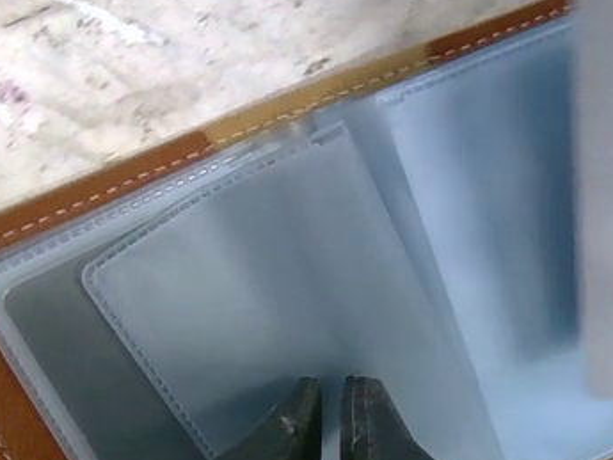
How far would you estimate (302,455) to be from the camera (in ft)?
0.371

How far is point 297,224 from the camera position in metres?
0.142

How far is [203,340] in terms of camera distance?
14.1cm

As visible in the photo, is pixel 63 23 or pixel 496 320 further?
pixel 496 320

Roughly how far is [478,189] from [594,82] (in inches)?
1.78

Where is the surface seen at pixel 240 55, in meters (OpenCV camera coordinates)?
(-0.011, -0.030, 0.139)

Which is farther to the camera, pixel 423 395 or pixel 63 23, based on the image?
pixel 423 395

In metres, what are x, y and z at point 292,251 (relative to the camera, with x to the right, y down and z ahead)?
(-0.002, 0.004, 0.142)

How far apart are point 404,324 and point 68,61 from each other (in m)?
0.076

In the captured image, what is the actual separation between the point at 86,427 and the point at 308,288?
4.7 centimetres

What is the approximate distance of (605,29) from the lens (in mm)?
100

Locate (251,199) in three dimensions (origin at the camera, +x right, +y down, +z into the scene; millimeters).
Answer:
(-9, -5, 139)

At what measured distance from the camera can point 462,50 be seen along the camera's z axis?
0.148 metres

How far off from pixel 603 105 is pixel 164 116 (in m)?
0.073

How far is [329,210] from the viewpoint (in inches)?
5.61

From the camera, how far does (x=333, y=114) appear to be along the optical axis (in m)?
0.142

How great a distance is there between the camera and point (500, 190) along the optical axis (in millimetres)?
149

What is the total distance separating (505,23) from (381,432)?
86 millimetres

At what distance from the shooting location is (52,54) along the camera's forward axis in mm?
131
